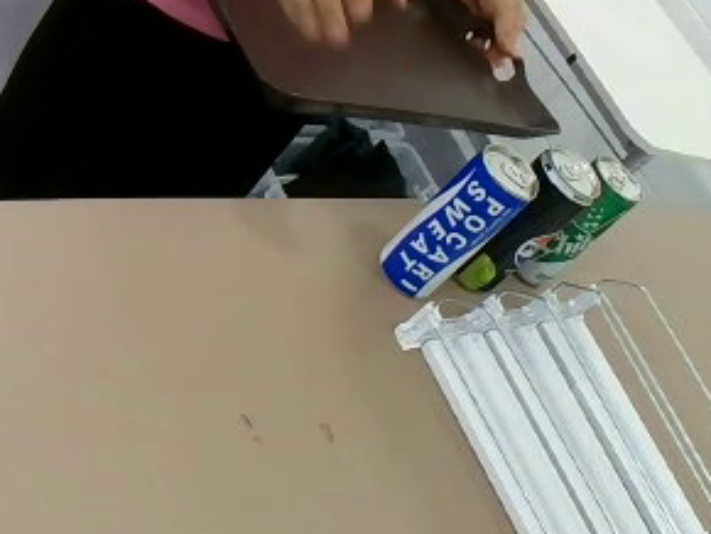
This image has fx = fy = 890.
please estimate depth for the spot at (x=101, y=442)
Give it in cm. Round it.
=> 47 cm
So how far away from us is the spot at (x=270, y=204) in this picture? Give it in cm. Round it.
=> 66 cm
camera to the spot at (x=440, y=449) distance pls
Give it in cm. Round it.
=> 61 cm
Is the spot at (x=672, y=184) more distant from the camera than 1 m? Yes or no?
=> yes
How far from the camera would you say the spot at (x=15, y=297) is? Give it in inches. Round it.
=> 19 in
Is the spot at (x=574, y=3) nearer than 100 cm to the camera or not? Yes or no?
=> no
